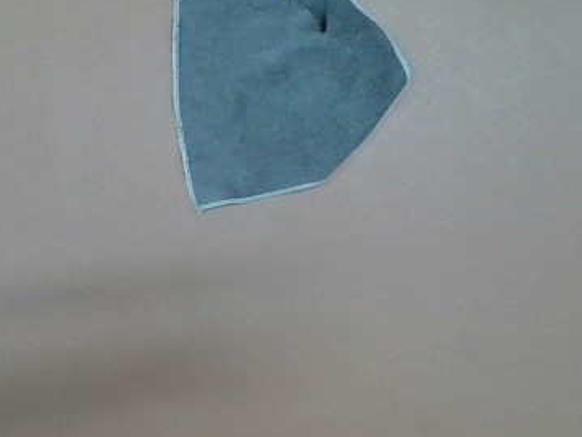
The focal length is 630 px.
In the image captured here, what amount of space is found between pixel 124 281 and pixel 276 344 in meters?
0.168

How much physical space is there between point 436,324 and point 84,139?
0.401 meters

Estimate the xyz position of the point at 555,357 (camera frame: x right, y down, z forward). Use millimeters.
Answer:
(274, 145, 668)

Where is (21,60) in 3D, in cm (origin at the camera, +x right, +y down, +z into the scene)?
(-25.9, -15.3, 59.1)

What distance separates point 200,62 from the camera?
2.001 feet

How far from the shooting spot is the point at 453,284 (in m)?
0.652

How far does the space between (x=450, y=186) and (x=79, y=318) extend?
396 millimetres

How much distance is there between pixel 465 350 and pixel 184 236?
31.3 cm

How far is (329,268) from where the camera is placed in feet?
2.091

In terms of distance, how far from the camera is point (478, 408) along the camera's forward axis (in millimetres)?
664

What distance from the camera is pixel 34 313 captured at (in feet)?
1.995

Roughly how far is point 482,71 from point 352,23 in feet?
0.445

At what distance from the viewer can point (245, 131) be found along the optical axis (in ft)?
2.032

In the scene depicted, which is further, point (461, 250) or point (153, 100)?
point (461, 250)

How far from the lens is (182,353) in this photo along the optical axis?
0.627 metres

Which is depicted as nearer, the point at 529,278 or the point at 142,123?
the point at 142,123

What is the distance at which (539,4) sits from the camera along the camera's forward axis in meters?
0.640

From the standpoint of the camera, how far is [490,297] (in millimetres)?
657

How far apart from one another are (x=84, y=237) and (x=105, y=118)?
0.119m

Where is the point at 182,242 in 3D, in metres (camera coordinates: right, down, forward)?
(-0.109, 0.024, 0.619)

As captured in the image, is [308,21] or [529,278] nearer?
[308,21]
